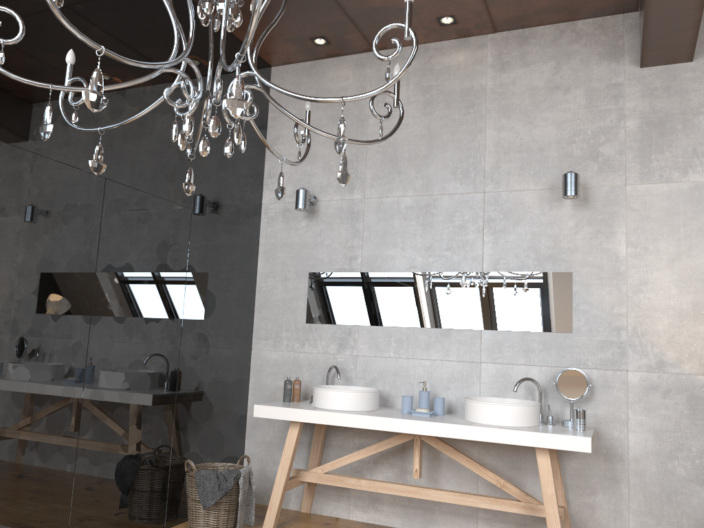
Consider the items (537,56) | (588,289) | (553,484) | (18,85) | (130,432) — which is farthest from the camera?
(537,56)

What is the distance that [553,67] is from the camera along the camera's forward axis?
159 inches

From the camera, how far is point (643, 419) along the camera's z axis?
3534 mm

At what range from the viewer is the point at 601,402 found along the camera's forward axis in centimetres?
363

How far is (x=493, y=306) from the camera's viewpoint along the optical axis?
3951 mm

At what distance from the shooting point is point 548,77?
4034mm

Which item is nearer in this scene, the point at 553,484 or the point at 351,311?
the point at 553,484

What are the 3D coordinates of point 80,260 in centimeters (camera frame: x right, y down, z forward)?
(-140, -2, 314)

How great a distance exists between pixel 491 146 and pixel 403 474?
89.2 inches

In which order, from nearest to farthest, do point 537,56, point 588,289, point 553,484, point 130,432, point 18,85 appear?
point 18,85 → point 553,484 → point 130,432 → point 588,289 → point 537,56

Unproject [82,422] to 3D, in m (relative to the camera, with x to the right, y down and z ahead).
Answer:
(-1.39, 0.82, 3.14)

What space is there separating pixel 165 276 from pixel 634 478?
9.89 feet

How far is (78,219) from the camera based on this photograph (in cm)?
313

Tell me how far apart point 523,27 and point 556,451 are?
2.76 metres

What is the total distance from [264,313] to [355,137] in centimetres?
149

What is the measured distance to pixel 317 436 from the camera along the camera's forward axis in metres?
4.22

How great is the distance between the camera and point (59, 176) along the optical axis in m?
3.02

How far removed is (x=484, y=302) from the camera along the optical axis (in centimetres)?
398

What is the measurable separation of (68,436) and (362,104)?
9.68 ft

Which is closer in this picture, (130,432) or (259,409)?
(130,432)

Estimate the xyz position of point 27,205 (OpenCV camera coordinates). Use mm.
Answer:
(-1519, -276, 2858)

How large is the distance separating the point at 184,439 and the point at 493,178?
2.64 metres

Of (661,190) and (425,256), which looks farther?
(425,256)
